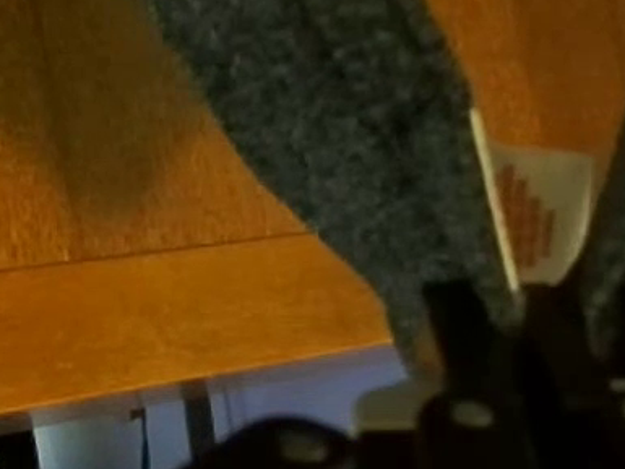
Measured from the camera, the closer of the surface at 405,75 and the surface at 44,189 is the surface at 405,75.
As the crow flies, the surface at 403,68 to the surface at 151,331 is 146 millimetres.
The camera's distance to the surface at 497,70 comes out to 366 millimetres.
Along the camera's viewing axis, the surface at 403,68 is 163 millimetres out.
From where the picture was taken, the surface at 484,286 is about 162 millimetres away.
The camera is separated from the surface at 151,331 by 291 millimetres.
